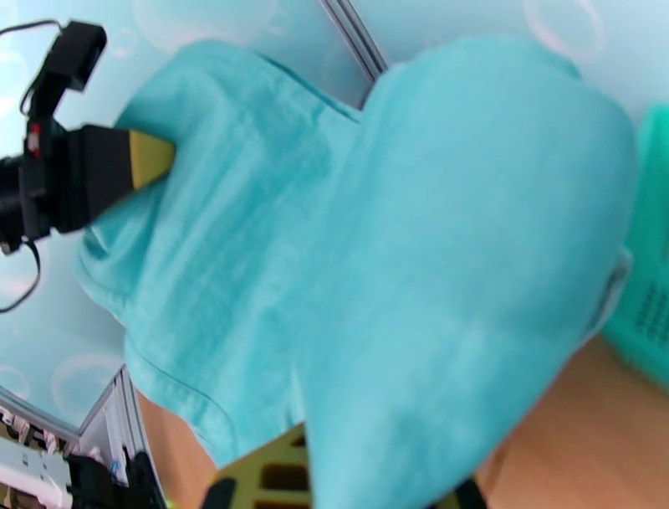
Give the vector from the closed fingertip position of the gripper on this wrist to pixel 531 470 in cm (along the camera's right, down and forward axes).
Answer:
(14.5, 11.5, 11.9)

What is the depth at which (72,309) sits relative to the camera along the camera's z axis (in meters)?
0.478

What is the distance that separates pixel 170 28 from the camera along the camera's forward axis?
1.267ft

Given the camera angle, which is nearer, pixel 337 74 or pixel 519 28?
pixel 519 28

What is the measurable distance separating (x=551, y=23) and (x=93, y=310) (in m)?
0.801

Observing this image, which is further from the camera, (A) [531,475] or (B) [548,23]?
(B) [548,23]

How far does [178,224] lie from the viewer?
0.182 metres

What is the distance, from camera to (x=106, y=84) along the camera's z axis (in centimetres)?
37.5

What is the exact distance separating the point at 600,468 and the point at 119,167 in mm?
391

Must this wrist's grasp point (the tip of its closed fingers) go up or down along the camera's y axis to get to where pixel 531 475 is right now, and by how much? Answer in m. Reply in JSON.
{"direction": "down", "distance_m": 0.118}

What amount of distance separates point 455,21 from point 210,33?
363mm

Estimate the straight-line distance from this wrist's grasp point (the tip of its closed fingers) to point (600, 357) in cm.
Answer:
25.4

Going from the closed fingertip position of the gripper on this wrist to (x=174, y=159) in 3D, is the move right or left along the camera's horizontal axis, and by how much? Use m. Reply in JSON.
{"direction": "left", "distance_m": 0.104}

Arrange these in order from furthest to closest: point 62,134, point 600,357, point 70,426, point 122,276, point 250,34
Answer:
point 70,426 → point 250,34 → point 600,357 → point 122,276 → point 62,134

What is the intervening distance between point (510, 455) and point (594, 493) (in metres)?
0.088

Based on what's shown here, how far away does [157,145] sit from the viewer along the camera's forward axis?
17.6 centimetres

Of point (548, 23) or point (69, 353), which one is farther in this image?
point (69, 353)

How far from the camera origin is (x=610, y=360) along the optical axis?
0.718 ft

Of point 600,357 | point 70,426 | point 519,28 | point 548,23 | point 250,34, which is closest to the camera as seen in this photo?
point 600,357

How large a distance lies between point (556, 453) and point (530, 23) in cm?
42.8

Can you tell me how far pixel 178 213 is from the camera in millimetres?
182

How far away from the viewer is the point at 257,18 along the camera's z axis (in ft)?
1.472

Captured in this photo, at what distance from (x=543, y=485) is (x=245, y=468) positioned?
0.838 ft

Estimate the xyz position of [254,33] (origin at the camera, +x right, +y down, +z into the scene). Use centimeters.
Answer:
(-14.6, -36.9, 46.0)

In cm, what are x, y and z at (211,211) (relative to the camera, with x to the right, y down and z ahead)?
(-7.3, -2.8, 18.2)

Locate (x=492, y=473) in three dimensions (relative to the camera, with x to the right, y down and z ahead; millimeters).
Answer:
(119, 169, 224)

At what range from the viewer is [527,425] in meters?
0.232
